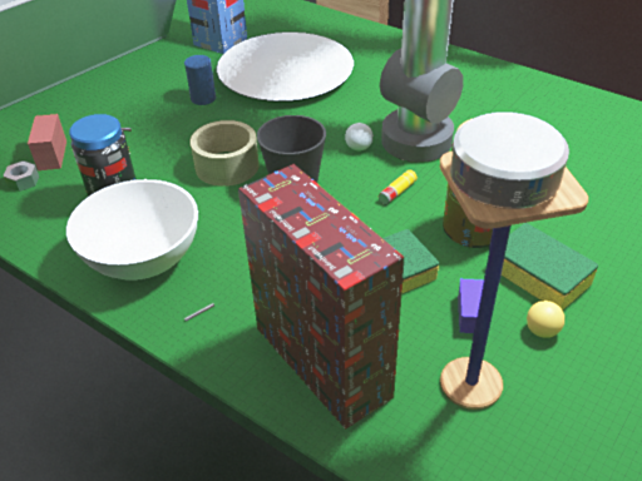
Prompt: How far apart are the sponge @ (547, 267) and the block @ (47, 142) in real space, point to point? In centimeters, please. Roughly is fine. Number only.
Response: 70

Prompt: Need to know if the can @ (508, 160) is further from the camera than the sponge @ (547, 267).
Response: No

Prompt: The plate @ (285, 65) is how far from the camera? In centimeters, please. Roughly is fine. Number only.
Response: 125

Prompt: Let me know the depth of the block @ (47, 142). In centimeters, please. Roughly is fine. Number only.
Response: 102

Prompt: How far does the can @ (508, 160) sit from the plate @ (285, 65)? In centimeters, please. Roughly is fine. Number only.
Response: 79

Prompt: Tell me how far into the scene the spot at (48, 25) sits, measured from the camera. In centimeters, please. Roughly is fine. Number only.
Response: 108

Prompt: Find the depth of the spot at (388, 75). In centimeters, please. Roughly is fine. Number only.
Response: 99

